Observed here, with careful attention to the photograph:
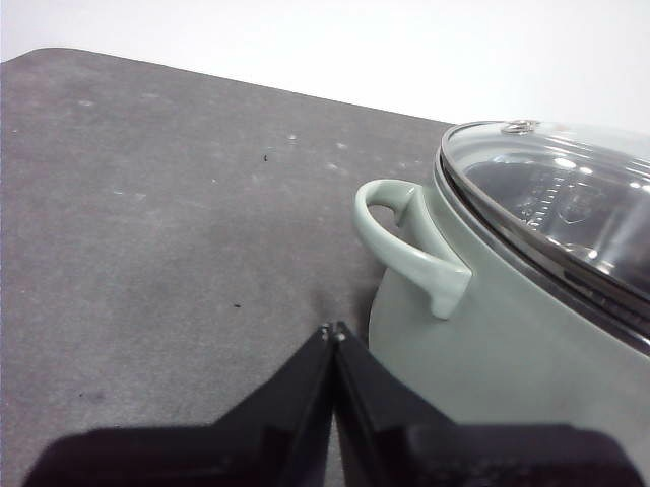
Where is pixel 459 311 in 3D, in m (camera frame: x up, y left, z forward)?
(-0.029, -0.054, 0.196)

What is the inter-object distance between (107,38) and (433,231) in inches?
26.33

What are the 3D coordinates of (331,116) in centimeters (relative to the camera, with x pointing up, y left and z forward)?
(18.3, 0.2, 65.9)

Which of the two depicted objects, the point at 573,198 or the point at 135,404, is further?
the point at 573,198

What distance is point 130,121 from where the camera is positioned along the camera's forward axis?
50.7 cm

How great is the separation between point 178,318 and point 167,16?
558 millimetres

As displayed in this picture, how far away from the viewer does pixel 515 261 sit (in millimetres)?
173

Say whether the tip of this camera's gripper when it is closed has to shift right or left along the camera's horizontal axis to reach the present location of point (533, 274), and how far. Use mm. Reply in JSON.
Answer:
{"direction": "right", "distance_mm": 73}

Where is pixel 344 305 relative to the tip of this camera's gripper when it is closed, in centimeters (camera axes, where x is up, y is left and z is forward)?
(-1.7, -0.9, 19.4)

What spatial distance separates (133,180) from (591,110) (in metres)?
0.753

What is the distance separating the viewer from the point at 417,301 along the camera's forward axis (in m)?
0.221

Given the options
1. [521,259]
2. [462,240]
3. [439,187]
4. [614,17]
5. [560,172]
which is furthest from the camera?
[614,17]

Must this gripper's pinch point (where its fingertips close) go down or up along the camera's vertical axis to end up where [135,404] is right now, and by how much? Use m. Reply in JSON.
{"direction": "down", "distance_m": 0.054}

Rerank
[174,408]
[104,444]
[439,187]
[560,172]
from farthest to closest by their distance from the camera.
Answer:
[560,172] > [174,408] > [439,187] > [104,444]

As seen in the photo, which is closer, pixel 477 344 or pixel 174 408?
pixel 477 344

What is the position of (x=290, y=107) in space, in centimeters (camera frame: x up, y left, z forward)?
(19.6, 6.0, 65.8)

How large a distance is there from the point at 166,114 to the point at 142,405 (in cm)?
40.1

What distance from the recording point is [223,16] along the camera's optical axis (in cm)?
68.4

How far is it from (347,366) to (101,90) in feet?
1.916

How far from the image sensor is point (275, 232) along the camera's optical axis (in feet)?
1.267

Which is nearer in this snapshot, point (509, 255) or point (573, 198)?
point (509, 255)

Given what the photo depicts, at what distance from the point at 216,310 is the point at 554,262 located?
20.7 centimetres

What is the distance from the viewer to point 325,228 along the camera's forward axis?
406mm

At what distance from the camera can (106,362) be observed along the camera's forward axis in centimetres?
25.0

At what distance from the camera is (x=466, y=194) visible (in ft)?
0.657

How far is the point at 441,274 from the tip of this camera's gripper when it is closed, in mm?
75

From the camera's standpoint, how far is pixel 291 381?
95 mm
